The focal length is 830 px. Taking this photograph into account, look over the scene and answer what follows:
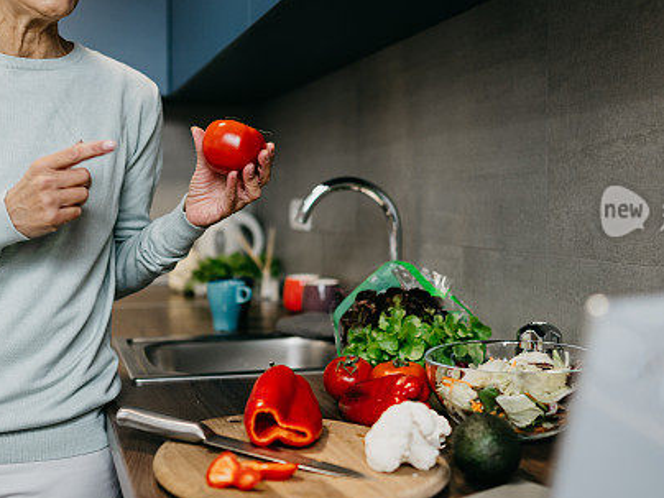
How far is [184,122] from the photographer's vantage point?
3.01m

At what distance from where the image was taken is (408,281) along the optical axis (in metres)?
1.32

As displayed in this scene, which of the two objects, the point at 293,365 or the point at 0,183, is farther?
the point at 293,365

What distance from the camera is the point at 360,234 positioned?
2.08m

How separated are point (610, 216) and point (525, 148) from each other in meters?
0.24

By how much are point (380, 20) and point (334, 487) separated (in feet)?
3.32

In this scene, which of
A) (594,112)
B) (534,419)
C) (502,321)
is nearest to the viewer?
(534,419)

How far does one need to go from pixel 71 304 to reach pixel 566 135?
2.53ft

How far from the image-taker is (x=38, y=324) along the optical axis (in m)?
1.15

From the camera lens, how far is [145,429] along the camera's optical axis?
40.4 inches

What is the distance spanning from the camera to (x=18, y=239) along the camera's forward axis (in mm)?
1031

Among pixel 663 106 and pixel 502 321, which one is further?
pixel 502 321

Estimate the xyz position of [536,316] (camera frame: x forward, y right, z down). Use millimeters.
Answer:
(1323, 323, 106)

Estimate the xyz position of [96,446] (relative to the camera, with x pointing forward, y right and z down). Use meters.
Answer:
(1.19, -0.34, 0.28)

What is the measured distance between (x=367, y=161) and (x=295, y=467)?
1.25 m

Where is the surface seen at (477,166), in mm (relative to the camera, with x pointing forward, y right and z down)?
(1485, 261, -148)

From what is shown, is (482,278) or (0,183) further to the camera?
(482,278)

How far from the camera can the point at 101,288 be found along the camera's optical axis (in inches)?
49.6

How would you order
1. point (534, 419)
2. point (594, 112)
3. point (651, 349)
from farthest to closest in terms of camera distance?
point (594, 112), point (534, 419), point (651, 349)

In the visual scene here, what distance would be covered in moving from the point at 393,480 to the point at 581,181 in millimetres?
577

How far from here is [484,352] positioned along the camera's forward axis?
105 centimetres

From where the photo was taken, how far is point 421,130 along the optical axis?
171 cm

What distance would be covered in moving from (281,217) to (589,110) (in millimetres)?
1708
